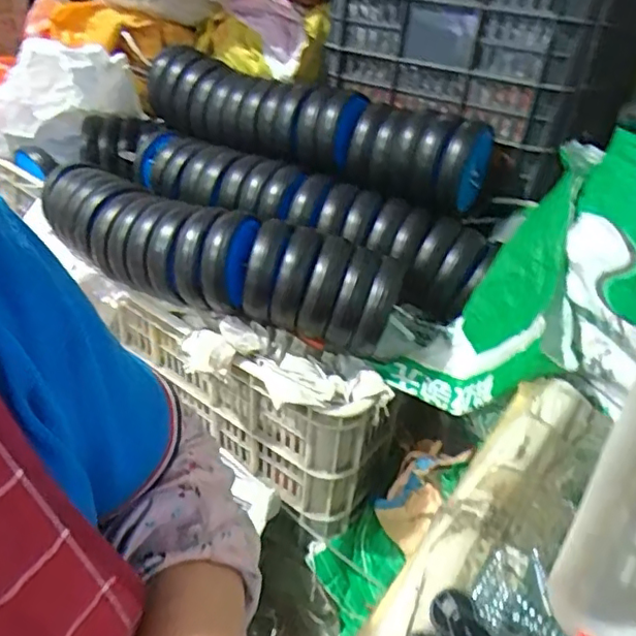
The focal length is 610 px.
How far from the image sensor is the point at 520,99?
0.869 m

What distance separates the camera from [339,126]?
924 mm

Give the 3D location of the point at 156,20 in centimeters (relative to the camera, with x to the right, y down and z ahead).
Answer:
(-30.6, -56.4, 114.6)

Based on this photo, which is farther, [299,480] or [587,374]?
[299,480]

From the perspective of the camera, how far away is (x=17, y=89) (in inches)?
44.59

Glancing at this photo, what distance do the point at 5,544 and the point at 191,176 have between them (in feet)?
2.727

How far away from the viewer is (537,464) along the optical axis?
55.2 centimetres

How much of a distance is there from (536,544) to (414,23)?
32.67 inches

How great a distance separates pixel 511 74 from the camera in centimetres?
88.0

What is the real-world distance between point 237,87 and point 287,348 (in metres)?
0.468

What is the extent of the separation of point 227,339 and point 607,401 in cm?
46.2

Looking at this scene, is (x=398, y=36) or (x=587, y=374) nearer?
(x=587, y=374)

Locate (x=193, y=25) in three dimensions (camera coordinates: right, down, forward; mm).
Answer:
(-234, -550, 1138)

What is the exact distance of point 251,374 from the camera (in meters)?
0.794

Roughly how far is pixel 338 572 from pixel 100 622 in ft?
2.222

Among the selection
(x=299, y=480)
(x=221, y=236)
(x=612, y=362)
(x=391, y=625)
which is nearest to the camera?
(x=391, y=625)

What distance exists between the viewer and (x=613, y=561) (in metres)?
0.489

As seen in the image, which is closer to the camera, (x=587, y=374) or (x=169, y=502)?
(x=169, y=502)

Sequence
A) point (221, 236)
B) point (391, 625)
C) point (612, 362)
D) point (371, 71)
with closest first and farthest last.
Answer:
point (391, 625) < point (612, 362) < point (221, 236) < point (371, 71)

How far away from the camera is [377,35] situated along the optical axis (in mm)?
950

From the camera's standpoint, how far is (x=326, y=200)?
884mm

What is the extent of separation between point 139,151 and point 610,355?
82.3 centimetres

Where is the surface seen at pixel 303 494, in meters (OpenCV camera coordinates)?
(-0.021, 0.251, 0.864)
